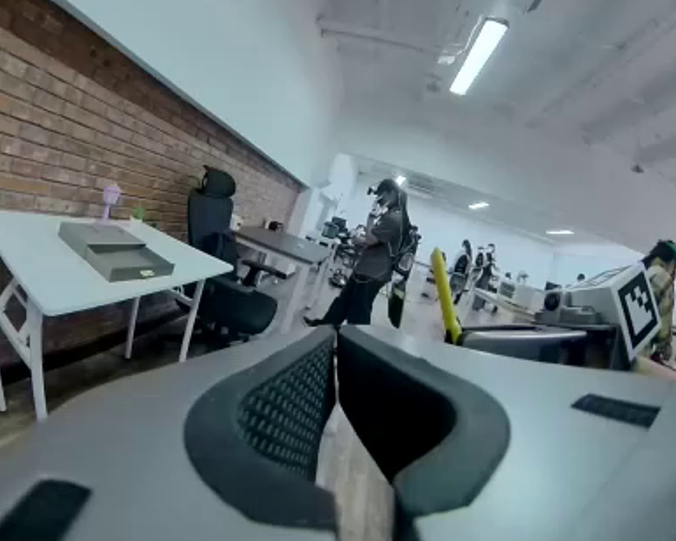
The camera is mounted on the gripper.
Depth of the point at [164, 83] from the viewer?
0.82 m.
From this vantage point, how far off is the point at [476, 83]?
2.45 m.
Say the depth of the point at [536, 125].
2.94 m.
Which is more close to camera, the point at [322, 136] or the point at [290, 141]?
The point at [290, 141].
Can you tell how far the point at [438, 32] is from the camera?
1.78 m.
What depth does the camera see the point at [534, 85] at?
2.11 m.
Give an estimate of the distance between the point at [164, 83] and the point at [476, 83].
3.29 m.
